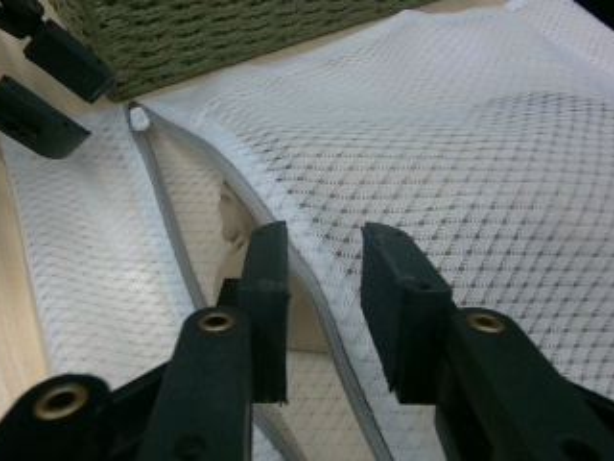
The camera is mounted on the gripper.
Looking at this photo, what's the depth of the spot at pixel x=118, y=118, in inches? Approx. 10 in
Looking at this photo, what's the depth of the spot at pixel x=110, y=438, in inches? Approx. 2 in
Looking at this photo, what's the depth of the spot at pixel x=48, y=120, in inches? Approx. 7 in
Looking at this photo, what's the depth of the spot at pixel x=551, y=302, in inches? Approx. 7 in
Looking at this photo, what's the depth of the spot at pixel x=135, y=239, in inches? Approx. 9 in
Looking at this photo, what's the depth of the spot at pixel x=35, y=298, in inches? Approx. 8 in
